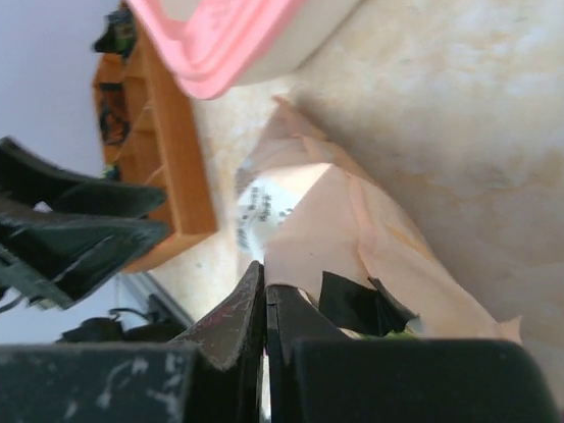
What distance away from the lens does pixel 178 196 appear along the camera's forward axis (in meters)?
0.451

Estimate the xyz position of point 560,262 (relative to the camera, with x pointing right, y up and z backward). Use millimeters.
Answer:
(136, -25, -194)

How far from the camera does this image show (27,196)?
0.287 meters

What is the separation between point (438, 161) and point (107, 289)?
773 millimetres

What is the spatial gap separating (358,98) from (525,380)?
0.895 feet

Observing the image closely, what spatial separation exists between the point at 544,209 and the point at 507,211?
18mm

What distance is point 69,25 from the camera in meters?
0.671

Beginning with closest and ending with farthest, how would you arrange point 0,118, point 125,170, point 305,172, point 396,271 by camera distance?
point 396,271
point 305,172
point 125,170
point 0,118

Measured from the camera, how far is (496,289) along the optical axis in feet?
0.722

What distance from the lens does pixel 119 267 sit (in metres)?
0.278

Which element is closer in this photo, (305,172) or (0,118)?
(305,172)

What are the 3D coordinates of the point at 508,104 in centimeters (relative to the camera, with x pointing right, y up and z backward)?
(11.8, 5.6, -20.7)

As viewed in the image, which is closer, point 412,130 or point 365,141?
point 412,130

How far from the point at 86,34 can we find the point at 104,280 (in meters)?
0.587

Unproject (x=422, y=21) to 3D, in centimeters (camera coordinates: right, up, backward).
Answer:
(8.5, 11.5, -24.2)

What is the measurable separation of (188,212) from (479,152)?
318 millimetres

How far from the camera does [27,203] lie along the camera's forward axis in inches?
11.24

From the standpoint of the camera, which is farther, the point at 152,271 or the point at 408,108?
the point at 152,271

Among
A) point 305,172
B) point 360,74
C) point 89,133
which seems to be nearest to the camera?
point 305,172

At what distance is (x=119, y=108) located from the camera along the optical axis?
21.47 inches

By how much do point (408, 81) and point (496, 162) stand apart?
7.7cm

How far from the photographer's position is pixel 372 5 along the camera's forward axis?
0.886ft

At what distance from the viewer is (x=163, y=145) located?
459 millimetres
